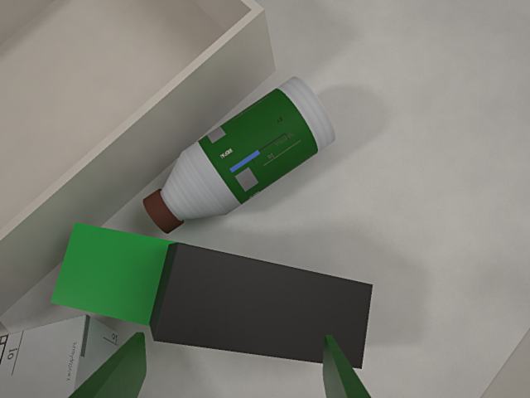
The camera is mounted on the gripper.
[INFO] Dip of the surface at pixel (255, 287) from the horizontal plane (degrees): 28
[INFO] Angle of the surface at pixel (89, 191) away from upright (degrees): 0
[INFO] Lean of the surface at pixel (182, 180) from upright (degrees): 62
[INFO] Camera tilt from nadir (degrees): 16
